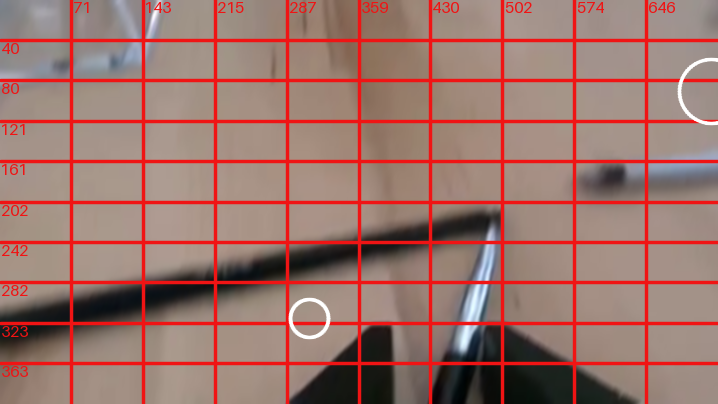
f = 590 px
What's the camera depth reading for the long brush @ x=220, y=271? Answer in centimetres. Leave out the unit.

12

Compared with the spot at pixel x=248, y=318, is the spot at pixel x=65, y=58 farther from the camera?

Yes

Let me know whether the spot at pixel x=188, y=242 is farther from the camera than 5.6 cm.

Yes

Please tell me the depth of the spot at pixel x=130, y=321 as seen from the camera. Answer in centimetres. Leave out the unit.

11

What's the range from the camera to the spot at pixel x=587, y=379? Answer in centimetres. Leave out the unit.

8

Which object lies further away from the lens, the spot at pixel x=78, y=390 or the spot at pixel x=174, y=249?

spot at pixel x=174, y=249

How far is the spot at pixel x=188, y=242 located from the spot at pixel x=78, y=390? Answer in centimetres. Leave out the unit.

4

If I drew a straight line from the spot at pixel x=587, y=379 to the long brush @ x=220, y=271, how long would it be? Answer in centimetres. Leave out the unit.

7

